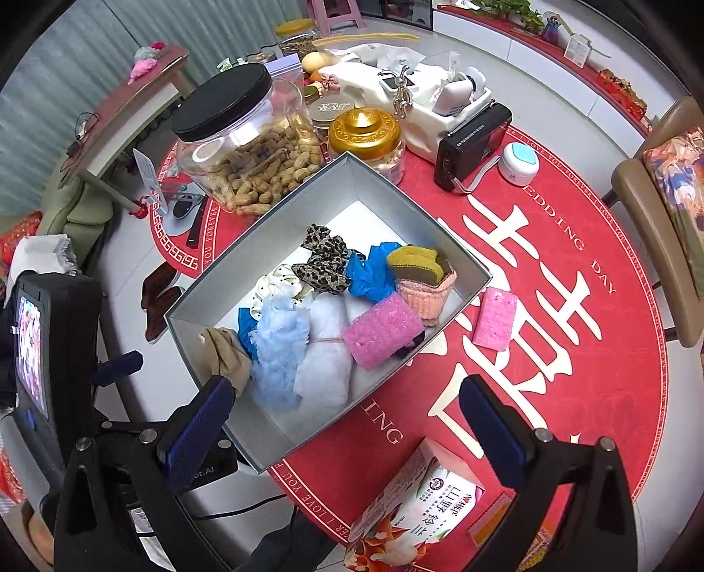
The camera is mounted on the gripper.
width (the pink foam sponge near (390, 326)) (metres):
0.048
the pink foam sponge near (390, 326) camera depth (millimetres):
246
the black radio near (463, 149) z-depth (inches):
10.3
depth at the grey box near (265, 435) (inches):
10.7
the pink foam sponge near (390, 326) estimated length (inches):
2.7
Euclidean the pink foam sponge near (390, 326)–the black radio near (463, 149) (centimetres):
22.5
